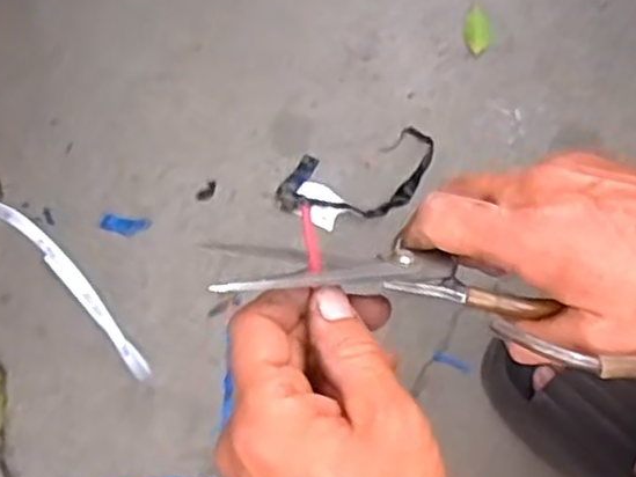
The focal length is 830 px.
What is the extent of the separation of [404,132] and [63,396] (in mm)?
374

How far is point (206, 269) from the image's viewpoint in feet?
2.42

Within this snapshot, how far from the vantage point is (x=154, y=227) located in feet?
2.47

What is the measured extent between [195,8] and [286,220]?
0.748ft

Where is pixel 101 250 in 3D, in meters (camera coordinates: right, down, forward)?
(-0.186, 0.012, 0.750)

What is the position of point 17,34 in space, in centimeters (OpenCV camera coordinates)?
(-27.6, -18.9, 82.5)

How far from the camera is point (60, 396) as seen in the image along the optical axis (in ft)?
2.30

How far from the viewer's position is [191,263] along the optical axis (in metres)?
0.74

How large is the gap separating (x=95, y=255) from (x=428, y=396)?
313mm

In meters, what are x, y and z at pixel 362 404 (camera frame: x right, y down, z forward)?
(0.016, 0.060, 0.297)

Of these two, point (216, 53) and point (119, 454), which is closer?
point (119, 454)

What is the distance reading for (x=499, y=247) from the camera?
323 mm

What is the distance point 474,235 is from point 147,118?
1.727ft

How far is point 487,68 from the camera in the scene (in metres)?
0.79

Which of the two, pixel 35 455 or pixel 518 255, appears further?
pixel 35 455

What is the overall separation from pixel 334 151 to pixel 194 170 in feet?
0.42

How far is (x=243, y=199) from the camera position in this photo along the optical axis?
29.77 inches

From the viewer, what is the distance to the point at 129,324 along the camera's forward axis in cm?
72.2

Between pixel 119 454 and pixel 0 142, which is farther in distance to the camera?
pixel 0 142

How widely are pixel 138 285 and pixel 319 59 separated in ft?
0.87

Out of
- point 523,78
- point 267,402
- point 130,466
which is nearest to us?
point 267,402

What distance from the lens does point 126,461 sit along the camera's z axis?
0.69 meters

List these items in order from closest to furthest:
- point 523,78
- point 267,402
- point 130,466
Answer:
point 267,402
point 130,466
point 523,78
